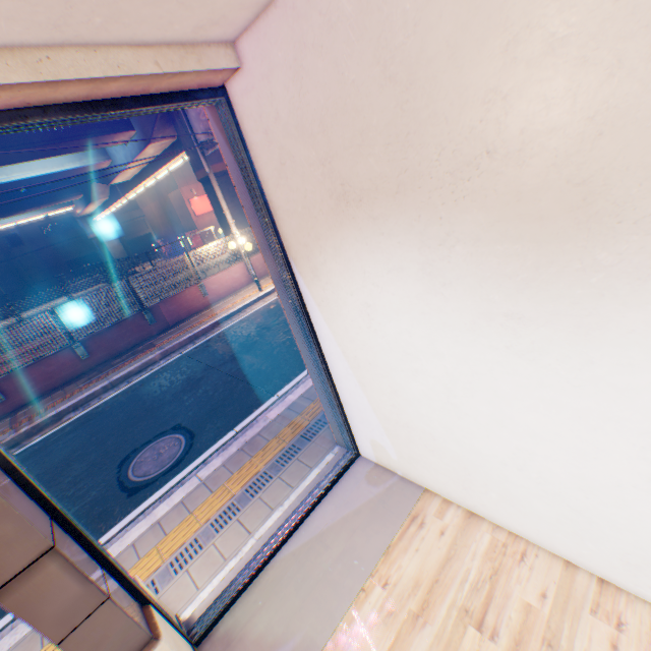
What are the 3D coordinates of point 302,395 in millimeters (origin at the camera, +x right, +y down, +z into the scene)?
(-419, 1274, 5953)

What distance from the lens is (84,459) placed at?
6.70m

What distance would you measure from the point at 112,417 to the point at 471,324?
8.75 m

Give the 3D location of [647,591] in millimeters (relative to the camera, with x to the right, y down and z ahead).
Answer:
(2301, 1901, 2326)

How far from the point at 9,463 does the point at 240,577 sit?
244cm

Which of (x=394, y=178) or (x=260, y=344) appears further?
(x=260, y=344)

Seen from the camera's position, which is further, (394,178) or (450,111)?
(394,178)

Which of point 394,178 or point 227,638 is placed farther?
point 227,638

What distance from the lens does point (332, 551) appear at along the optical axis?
11.0ft

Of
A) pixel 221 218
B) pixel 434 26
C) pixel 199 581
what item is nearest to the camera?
pixel 434 26

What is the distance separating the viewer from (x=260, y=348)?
8844 millimetres

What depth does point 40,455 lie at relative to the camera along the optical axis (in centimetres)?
742

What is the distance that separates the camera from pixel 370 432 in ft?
12.7

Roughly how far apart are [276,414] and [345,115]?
15.6 ft

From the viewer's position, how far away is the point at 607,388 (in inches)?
71.5

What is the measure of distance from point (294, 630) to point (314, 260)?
10.8ft

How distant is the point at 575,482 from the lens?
2.28 m

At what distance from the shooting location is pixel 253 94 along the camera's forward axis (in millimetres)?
2475

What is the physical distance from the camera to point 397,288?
2.48 metres

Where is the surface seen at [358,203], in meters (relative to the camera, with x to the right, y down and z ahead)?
(0.24, -0.87, 2.33)

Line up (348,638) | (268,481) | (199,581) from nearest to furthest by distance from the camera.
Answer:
(348,638) → (199,581) → (268,481)

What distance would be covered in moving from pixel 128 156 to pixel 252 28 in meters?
20.3

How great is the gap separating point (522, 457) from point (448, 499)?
1318 mm
